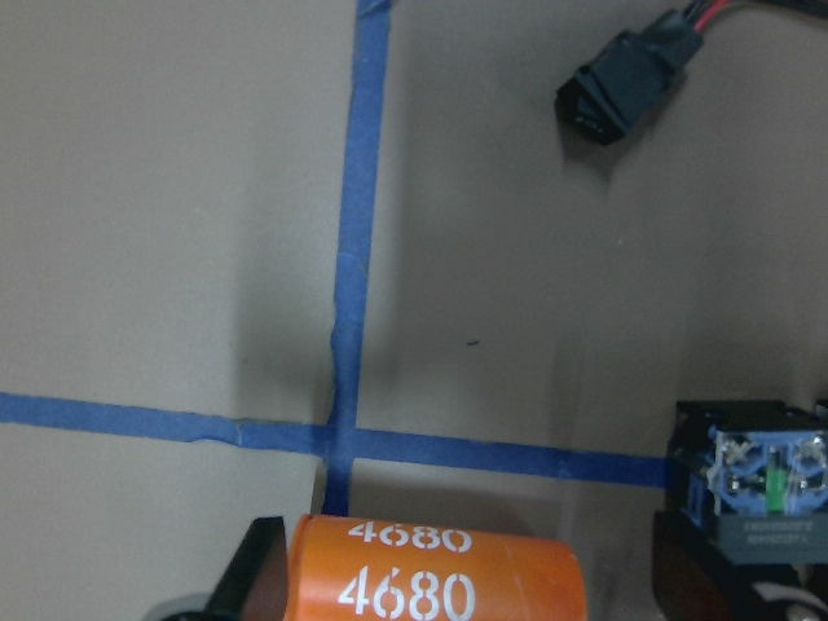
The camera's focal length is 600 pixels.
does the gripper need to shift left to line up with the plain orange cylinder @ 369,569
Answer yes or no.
yes
